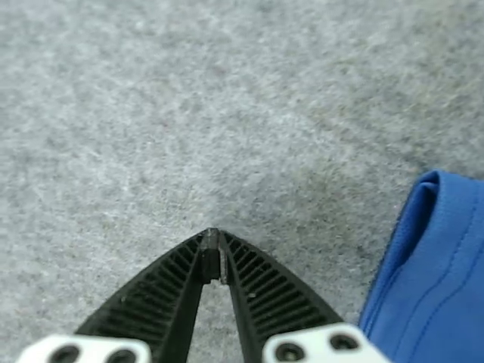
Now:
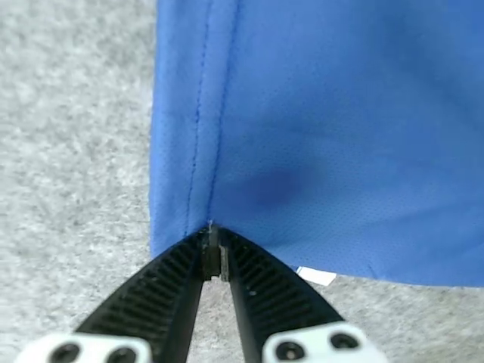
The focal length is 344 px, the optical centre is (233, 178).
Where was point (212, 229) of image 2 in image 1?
moved
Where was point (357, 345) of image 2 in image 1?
on the gripper
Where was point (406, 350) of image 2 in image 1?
out of view
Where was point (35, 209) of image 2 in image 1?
out of view
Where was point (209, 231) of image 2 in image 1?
moved
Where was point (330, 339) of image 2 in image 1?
on the gripper
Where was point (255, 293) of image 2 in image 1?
on the gripper
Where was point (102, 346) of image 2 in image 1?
on the gripper
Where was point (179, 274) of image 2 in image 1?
on the gripper
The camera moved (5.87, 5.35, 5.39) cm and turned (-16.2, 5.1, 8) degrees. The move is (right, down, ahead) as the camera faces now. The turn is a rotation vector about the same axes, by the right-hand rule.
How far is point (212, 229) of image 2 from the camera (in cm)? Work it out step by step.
Match in image 1: it moved, so can't triangulate
Depth by eye ≈ 12.4 cm
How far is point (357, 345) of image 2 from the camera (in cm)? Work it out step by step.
Match in image 1: it moves with the camera, so can't triangulate
Depth by eye ≈ 7.4 cm
